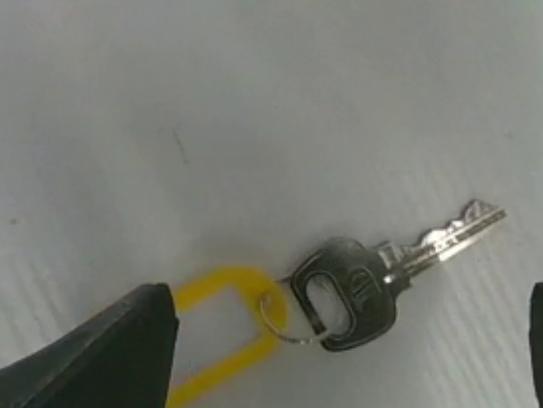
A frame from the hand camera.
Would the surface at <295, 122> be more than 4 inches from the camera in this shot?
Yes
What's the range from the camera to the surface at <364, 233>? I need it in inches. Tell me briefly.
The surface at <364, 233> sits about 7.0 inches away.
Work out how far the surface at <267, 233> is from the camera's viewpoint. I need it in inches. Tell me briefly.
Approximately 6.9 inches.
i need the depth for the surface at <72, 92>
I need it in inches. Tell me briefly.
It's about 6.8 inches away.
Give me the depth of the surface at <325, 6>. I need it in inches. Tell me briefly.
About 6.9 inches.
